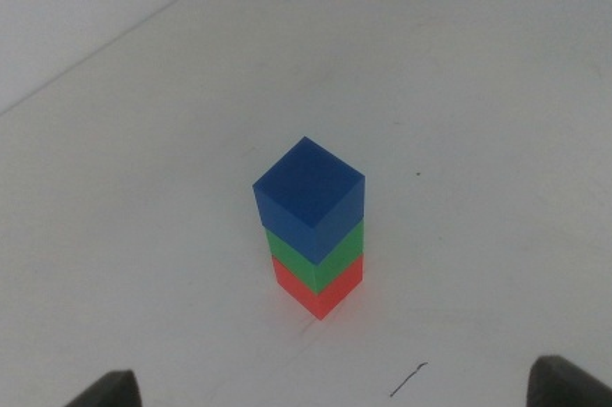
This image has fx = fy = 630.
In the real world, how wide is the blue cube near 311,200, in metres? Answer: 0.066 metres
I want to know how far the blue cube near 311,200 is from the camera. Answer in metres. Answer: 0.385 metres
